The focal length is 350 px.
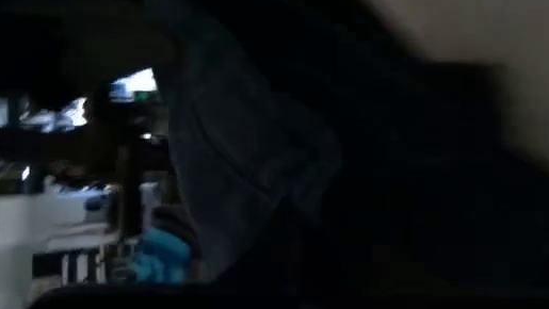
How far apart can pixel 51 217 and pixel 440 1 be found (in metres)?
4.084

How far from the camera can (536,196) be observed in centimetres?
12.1

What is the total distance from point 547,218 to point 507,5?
0.271ft

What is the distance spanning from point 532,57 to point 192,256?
352 millimetres

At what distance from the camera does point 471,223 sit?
0.123 metres

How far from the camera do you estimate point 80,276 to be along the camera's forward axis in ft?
8.438

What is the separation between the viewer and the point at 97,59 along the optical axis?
0.141 meters

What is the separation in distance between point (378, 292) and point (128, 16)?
13.6 cm

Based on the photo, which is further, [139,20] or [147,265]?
[147,265]

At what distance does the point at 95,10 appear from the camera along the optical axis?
134 mm

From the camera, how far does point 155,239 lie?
0.438 metres

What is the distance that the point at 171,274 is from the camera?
38.2 cm

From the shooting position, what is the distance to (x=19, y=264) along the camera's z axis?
3240 millimetres

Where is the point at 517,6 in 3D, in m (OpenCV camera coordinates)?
(0.094, -0.057, 0.132)

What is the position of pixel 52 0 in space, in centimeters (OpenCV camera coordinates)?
(-8.6, -6.0, 13.1)

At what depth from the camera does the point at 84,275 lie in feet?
8.478

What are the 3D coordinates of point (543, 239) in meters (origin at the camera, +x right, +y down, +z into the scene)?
(0.090, 0.029, 0.117)

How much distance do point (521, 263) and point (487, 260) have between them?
0.010 metres

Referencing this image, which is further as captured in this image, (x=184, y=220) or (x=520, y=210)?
(x=184, y=220)

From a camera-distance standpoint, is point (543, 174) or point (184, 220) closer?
point (543, 174)
